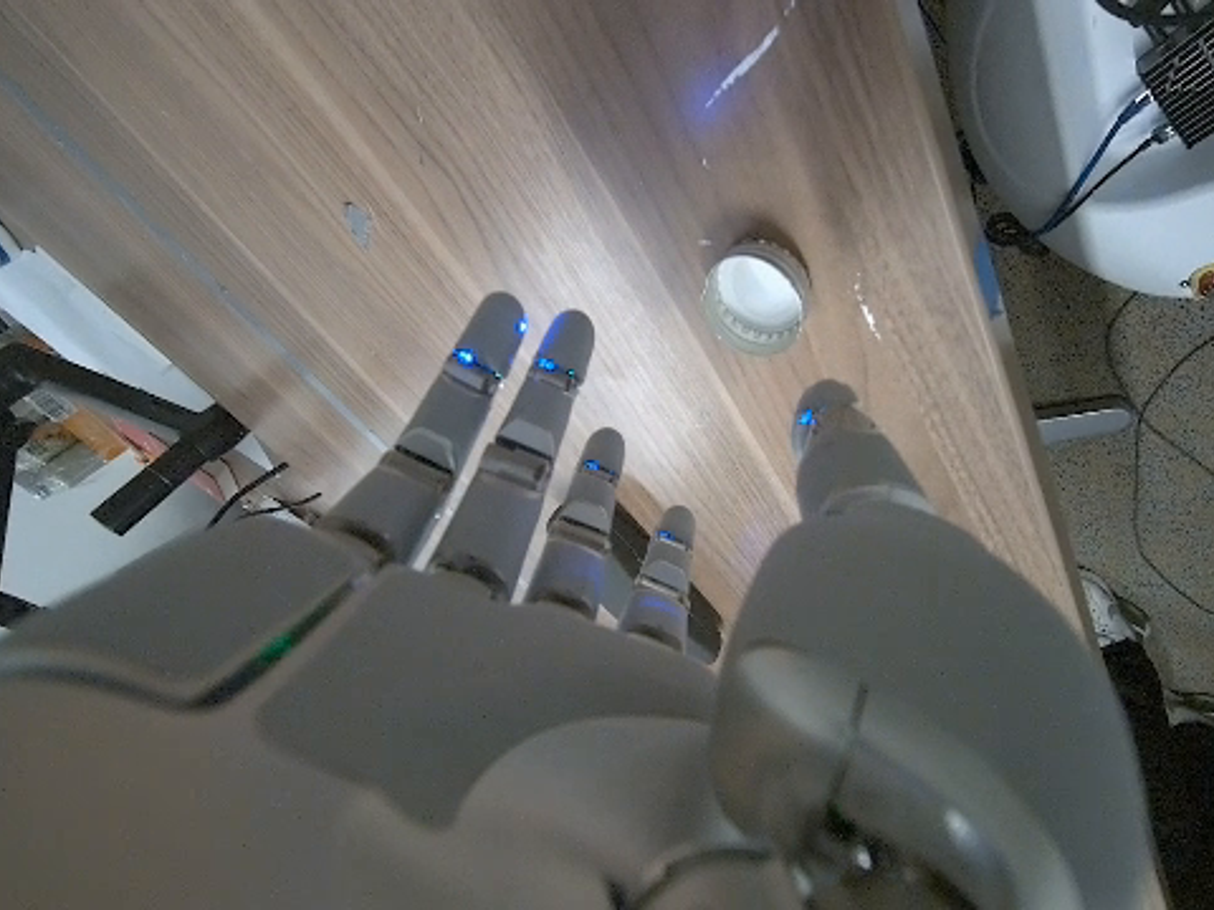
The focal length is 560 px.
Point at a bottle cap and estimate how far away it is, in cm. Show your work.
Pixel: (757, 289)
Edge pixels: (704, 297), (805, 297)
Size in pixels = 805 - 704 = 101 px
Real size: about 3.7 cm
Distance = focal length * real size / size in pixels = 560 * 3.7 / 101 = 20.5 cm
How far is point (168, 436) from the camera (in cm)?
66.6
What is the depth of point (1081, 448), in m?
1.152
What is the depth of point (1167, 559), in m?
1.234
